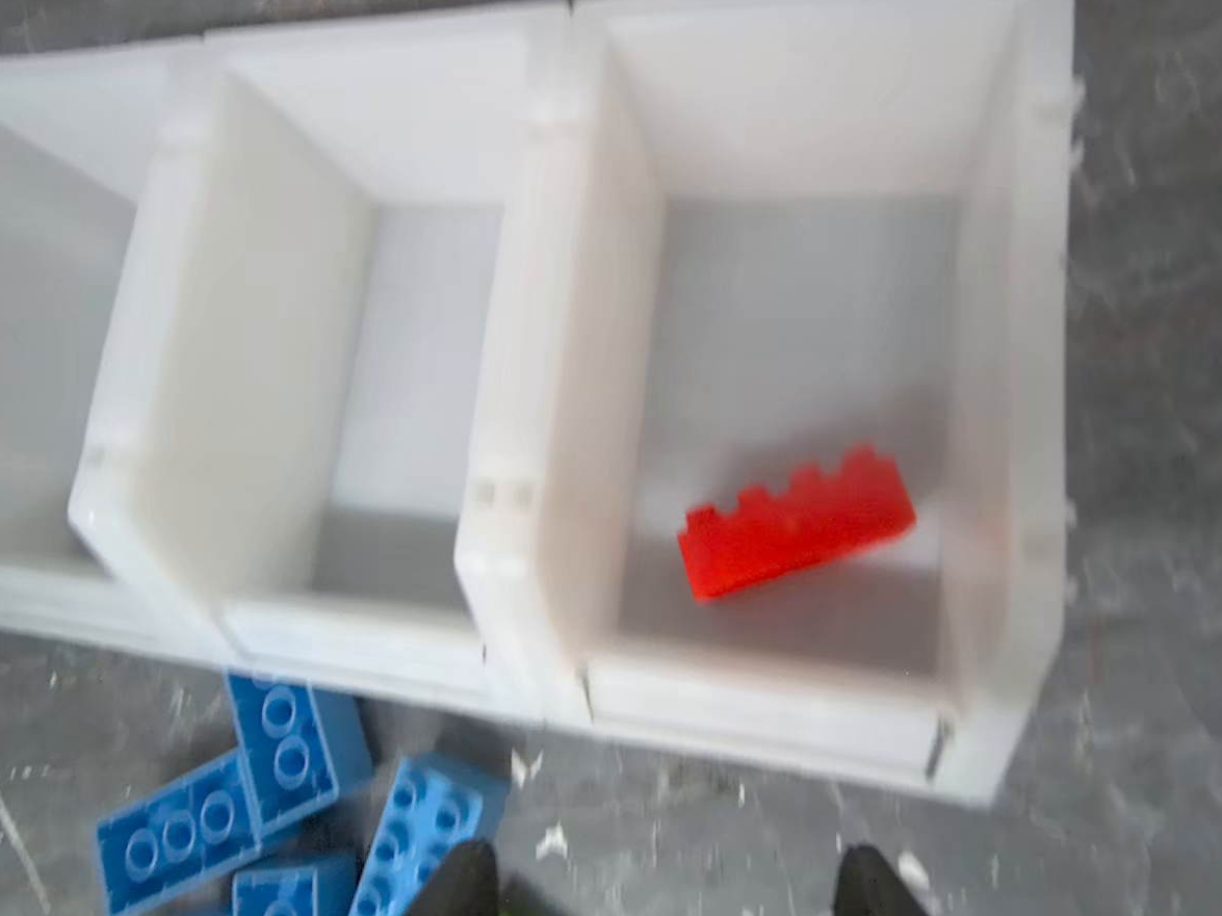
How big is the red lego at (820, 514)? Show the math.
Physical size: about 6.3 cm
Edges: (683, 562), (905, 485)
Size in the image = sqrt((905 - 683)^2 + (562 - 485)^2) = 235 px
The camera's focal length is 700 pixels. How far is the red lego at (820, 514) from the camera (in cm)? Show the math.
Depth = focal length * physical size / size in the image = 700 * 6.3 / 235 = 18.8 cm
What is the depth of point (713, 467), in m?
0.228
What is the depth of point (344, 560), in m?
0.257
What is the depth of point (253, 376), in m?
0.226
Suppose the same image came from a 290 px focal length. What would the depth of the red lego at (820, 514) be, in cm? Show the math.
Depth = focal length * physical size / size in the image = 290 * 6.3 / 235 = 7.8 cm
